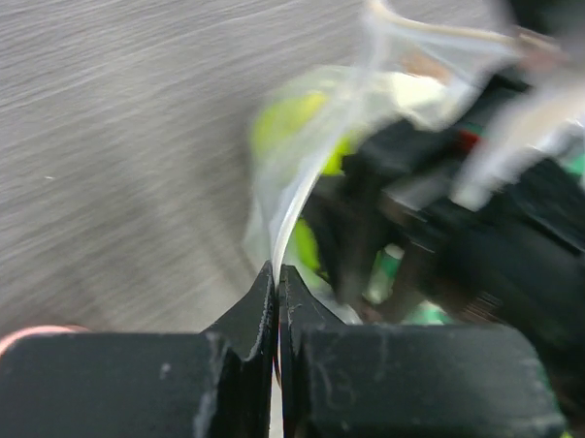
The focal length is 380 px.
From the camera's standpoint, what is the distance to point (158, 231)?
28.6cm

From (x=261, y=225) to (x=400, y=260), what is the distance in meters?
0.185

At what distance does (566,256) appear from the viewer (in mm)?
114

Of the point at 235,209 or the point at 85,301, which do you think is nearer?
the point at 85,301

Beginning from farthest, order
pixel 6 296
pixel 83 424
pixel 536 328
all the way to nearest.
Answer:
pixel 6 296 > pixel 536 328 > pixel 83 424

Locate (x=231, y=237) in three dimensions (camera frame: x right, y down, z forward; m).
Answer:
(-0.049, 0.015, 0.306)

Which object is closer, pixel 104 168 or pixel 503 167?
pixel 503 167

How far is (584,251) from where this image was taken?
0.113 meters

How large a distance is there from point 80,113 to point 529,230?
289 mm

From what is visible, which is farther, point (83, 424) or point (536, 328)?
point (536, 328)

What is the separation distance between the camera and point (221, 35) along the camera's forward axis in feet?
1.065

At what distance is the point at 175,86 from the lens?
0.304 meters

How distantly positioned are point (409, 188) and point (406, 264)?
28mm

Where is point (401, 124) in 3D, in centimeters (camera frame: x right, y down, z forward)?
(3.9, -3.4, 13.6)

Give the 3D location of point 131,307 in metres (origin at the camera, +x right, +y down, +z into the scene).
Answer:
(-0.117, 0.064, 0.272)

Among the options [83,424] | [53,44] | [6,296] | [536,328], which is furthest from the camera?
[53,44]

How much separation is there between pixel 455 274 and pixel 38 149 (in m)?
0.277

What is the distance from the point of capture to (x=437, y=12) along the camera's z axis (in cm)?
42.7

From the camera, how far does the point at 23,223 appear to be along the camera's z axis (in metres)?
0.253

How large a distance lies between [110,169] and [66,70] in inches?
3.08

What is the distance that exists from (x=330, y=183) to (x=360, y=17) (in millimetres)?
286

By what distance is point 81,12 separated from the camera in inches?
11.18

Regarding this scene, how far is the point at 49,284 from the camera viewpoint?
0.836 ft
